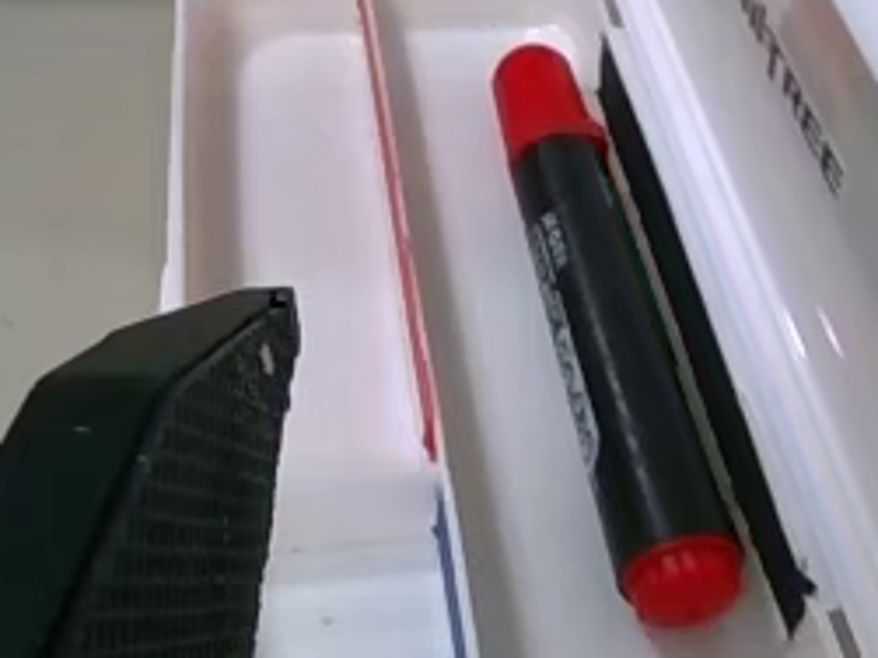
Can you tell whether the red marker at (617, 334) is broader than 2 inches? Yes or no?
No
